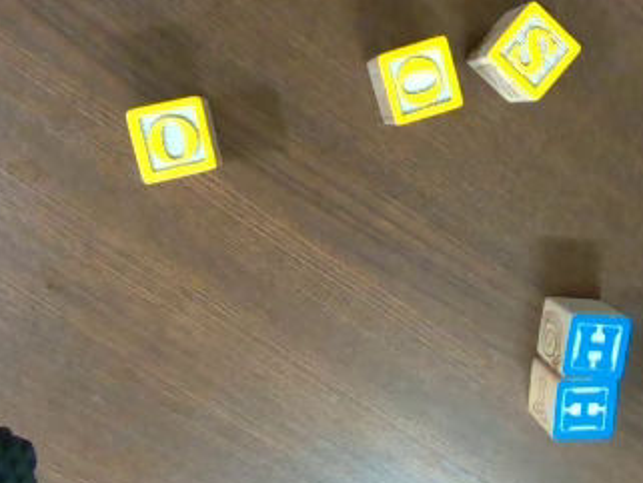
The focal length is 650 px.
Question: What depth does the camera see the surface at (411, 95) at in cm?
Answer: About 26.7 cm from the camera.

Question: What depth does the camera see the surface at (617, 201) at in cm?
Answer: About 31.4 cm from the camera.

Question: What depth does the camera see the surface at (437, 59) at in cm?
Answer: About 26.6 cm from the camera.

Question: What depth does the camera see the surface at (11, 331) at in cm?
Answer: About 30.5 cm from the camera.

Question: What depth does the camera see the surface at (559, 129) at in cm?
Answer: About 30.6 cm from the camera.

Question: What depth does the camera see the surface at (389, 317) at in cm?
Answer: About 31.7 cm from the camera.

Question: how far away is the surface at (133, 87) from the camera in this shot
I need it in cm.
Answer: I'd say 28.9 cm.

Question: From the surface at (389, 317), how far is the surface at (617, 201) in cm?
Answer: I'd say 12.7 cm.

